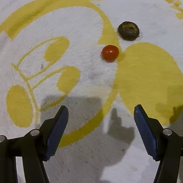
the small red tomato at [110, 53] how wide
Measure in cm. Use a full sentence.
To fit around the small red tomato at [110, 53], the fingers should spread 2.6 cm.
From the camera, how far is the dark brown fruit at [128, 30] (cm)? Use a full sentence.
The distance between the lens and the dark brown fruit at [128, 30] is 21.4 cm.
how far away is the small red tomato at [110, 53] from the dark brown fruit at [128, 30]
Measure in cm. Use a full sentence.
In the real scene, the dark brown fruit at [128, 30] and the small red tomato at [110, 53] are separated by 6.0 cm, point to point.
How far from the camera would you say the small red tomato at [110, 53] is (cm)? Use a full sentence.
From where the picture was taken, the small red tomato at [110, 53] is about 19.7 cm away.
